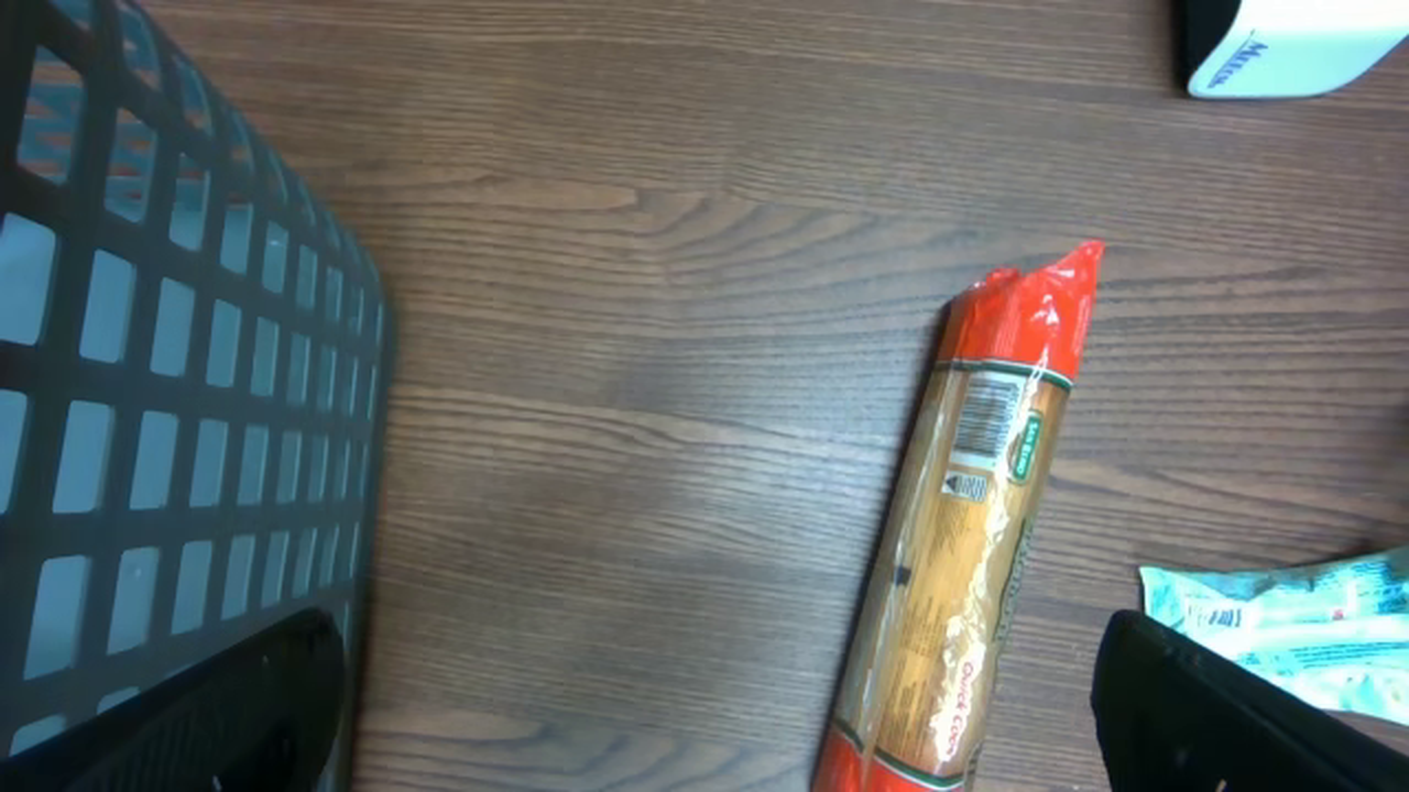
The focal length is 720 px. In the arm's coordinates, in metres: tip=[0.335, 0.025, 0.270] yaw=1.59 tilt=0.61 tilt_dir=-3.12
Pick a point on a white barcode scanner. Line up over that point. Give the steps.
White barcode scanner: at (1269, 47)
Spot straight below the gripper: (704, 546)
Offset right in the image: about 0.280 m
Offset up in the image: about 0.248 m
Image right, in the arm's axes = (cos(yaw), sin(yaw)) = (cos(1.59), sin(1.59)) = (-0.019, 1.000)
Image up, in the arm's axes = (-sin(yaw), cos(yaw)) = (-1.000, -0.019)
Move = offset right * image right + offset up * image up = 0.280 * (-0.019, 1.000) + 0.248 * (-1.000, -0.019) = (-0.253, 0.275) m
Target = tip + move = (0.335, 0.025) + (-0.253, 0.275) = (0.082, 0.300) m
Length of the move = sqrt((-0.253)^2 + 0.275^2) = 0.374 m
Lined up to begin with (within 0.02 m)? 0.374 >= 0.02, so no
